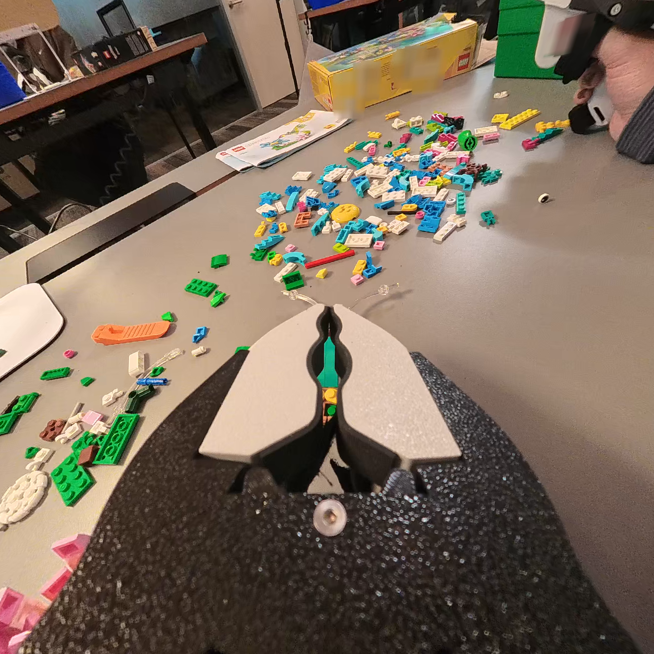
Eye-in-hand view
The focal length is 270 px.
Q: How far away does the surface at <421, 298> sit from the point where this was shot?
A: About 8.2 in.
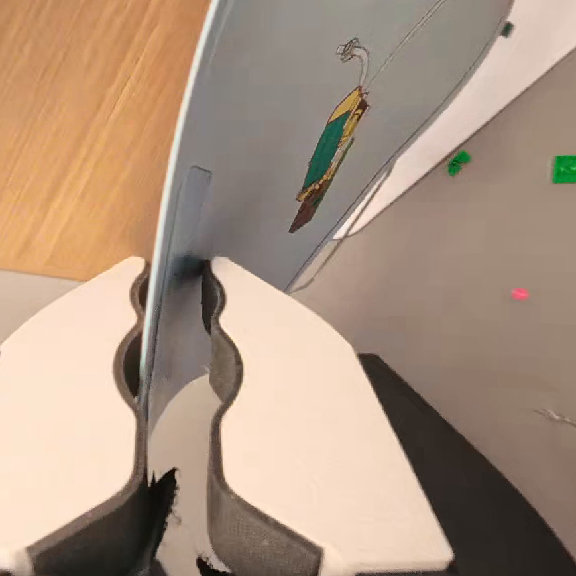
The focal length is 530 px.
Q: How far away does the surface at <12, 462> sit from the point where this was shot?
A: About 2.6 in.
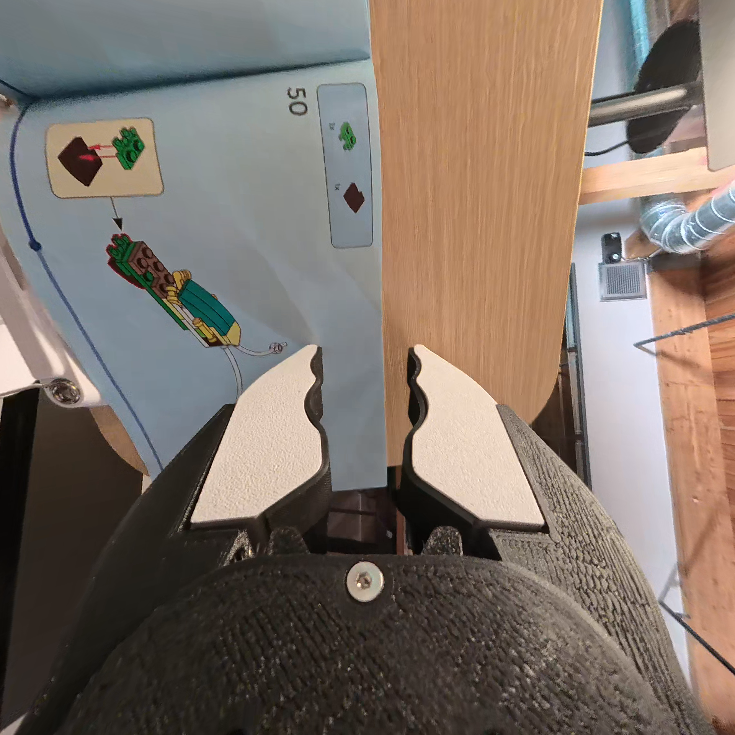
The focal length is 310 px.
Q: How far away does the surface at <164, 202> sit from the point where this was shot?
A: About 4.3 in.
